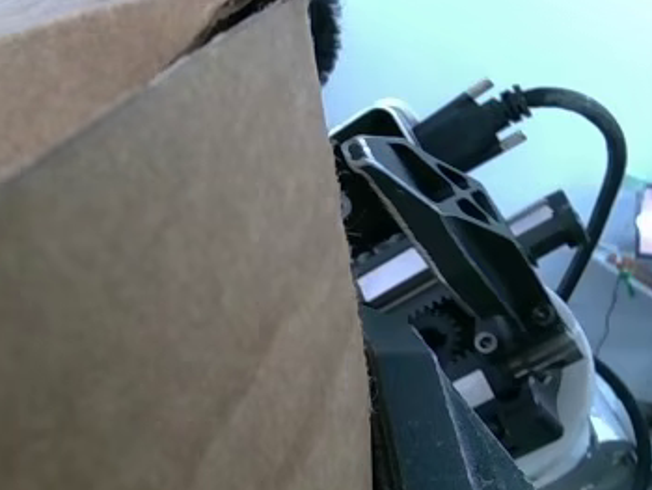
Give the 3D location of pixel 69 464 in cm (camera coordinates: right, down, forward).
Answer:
(-3.1, 2.6, 8.4)

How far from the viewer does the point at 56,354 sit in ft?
0.281

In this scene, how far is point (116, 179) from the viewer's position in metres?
0.094

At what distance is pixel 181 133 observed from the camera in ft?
0.321

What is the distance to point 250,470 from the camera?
9.5 centimetres

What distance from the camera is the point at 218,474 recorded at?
9.3 centimetres

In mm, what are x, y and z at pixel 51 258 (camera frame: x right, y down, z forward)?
(-35, 2, 88)

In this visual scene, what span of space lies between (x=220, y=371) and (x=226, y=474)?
13 millimetres

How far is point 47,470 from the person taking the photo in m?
0.083

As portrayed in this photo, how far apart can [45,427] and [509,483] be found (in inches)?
2.16

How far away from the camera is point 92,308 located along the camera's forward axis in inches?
3.50

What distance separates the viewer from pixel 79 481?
8.4 cm

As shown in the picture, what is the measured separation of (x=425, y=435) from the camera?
0.301 feet

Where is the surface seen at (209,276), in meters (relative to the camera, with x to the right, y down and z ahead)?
(-0.016, 0.004, 0.098)
